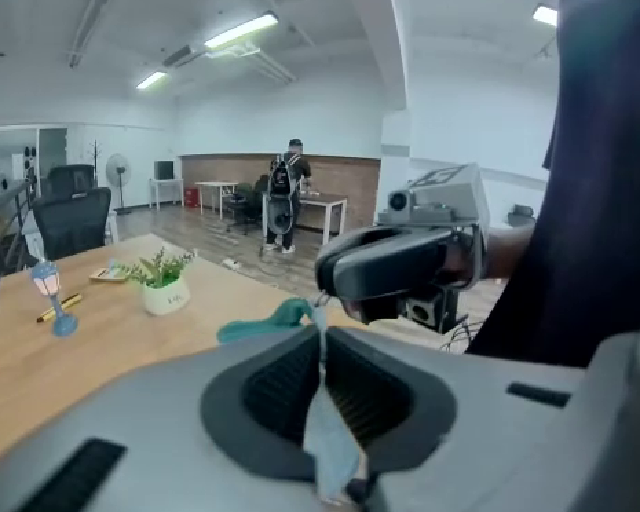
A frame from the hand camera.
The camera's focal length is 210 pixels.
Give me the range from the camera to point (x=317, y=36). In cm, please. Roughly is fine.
205 cm
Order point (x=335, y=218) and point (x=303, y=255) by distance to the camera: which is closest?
point (x=303, y=255)
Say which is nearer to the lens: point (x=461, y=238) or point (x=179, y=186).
point (x=461, y=238)
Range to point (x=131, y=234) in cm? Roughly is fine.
278 cm
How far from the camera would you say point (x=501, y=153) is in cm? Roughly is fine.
215 cm
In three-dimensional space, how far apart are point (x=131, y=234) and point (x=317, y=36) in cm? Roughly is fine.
437 cm
